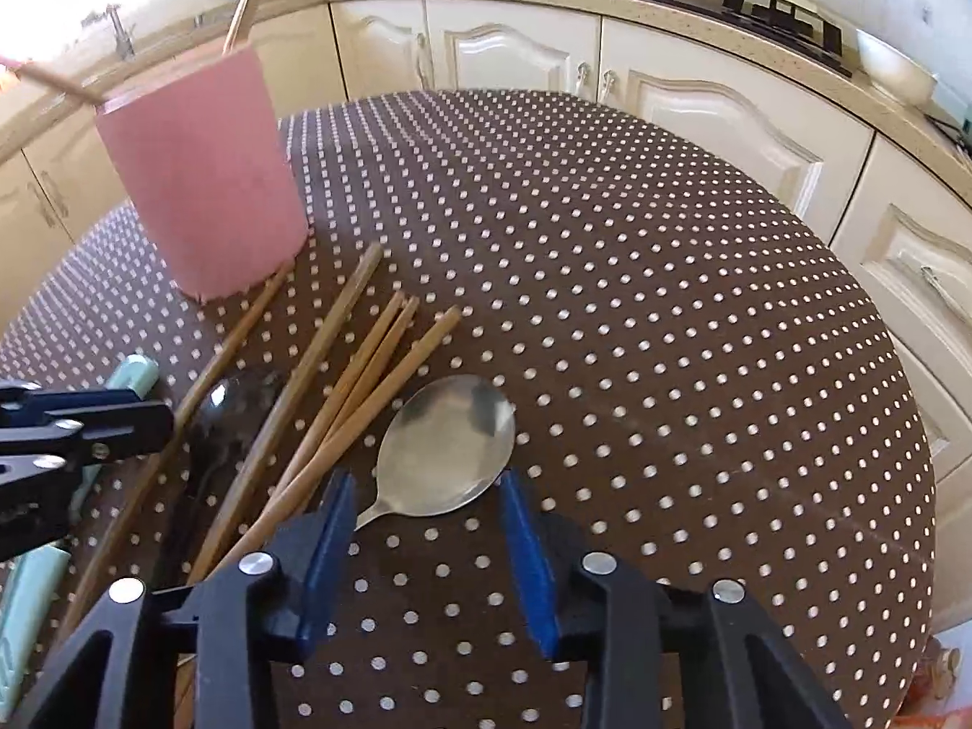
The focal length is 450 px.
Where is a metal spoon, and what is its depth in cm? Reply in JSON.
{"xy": [447, 445], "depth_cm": 14.2}
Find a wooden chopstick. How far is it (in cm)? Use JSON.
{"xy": [94, 579], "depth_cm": 11.4}
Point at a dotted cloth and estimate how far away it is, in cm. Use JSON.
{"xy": [703, 380], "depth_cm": 14.9}
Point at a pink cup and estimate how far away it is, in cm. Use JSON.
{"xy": [194, 146], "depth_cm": 14.2}
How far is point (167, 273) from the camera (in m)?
0.220
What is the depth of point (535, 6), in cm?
51.6
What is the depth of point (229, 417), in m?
0.152
